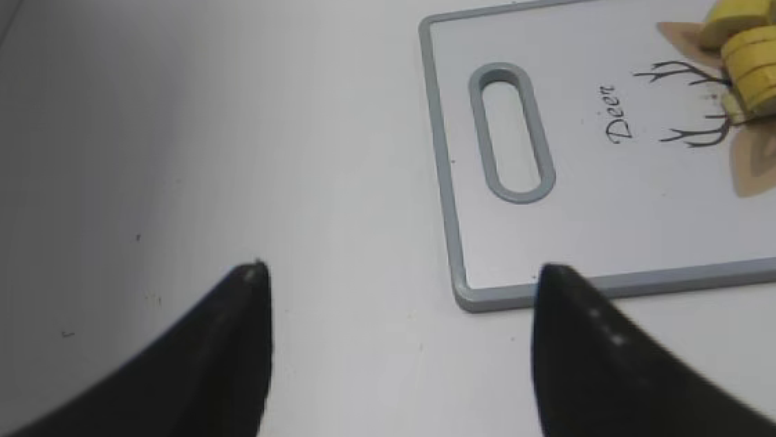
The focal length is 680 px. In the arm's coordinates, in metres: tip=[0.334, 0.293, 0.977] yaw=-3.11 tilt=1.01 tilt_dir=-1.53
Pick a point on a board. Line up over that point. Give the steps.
Board: pixel (565, 224)
Spot straight below the gripper: below the image
Offset right in the image ≈ 0.089 m
Offset up in the image ≈ 0.139 m
Image right, in the arm's axes = (cos(yaw), sin(yaw)) = (cos(-3.11), sin(-3.11)) = (-1.000, -0.032)
Image up, in the arm's axes = (-sin(yaw), cos(yaw)) = (0.032, -1.000)
Move = offset right × image right + offset up × image up = 0.089 × (-1.000, -0.032) + 0.139 × (0.032, -1.000) = (-0.085, -0.142) m
Goal = tip + move = (0.334, 0.293) + (-0.085, -0.142) = (0.249, 0.151) m
Distance to move = √((-0.085)² + (-0.142)²) = 0.165 m
Already lined up (within 0.02 m)? 0.165 ≥ 0.02, so no
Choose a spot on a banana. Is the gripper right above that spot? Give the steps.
Banana: pixel (753, 3)
Spot straight below the gripper: below the image
Offset right in the image ≈ 0.216 m
Offset up in the image ≈ 0.272 m
Image right, in the arm's axes = (cos(yaw), sin(yaw)) = (cos(-3.11), sin(-3.11)) = (-1.000, -0.032)
Image up, in the arm's axes = (-sin(yaw), cos(yaw)) = (0.032, -1.000)
Move = offset right × image right + offset up × image up = 0.216 × (-1.000, -0.032) + 0.272 × (0.032, -1.000) = (-0.207, -0.279) m
Goal = tip + move = (0.334, 0.293) + (-0.207, -0.279) = (0.127, 0.014) m
Distance to move = √((-0.207)² + (-0.279)²) = 0.347 m
Lined up (within 0.02 m)? 0.347 ≥ 0.02, so no
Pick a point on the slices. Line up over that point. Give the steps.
Slices: pixel (769, 69)
Spot straight below the gripper: below the image
Offset right in the image ≈ 0.208 m
Offset up in the image ≈ 0.217 m
Image right, in the arm's axes = (cos(yaw), sin(yaw)) = (cos(-3.11), sin(-3.11)) = (-1.000, -0.032)
Image up, in the arm's axes = (-sin(yaw), cos(yaw)) = (0.032, -1.000)
Move = offset right × image right + offset up × image up = 0.208 × (-1.000, -0.032) + 0.217 × (0.032, -1.000) = (-0.201, -0.224) m
Goal = tip + move = (0.334, 0.293) + (-0.201, -0.224) = (0.133, 0.069) m
Distance to move = √((-0.201)² + (-0.224)²) = 0.301 m
Already lined up (within 0.02 m)? 0.301 ≥ 0.02, so no
